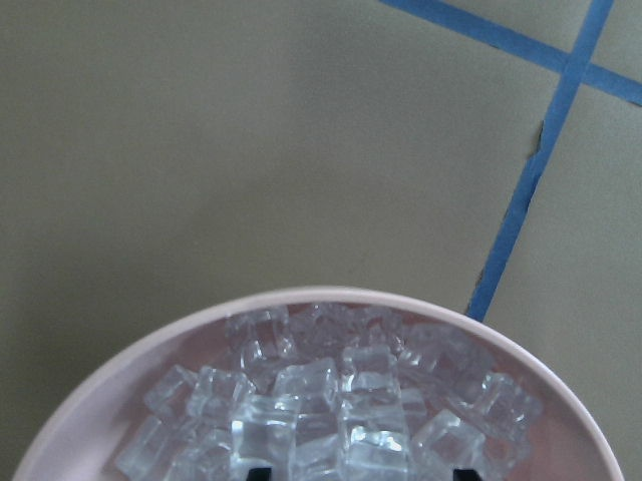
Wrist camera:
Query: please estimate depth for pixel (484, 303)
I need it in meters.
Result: about 0.24 m
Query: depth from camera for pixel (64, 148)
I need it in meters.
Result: about 0.22 m
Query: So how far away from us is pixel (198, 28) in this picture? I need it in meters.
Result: about 0.21 m
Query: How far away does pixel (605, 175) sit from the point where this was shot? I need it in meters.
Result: about 0.23 m
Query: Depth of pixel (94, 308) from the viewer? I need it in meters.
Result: about 0.23 m
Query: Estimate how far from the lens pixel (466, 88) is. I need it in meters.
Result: about 0.22 m
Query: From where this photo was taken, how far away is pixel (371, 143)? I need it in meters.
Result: about 0.22 m
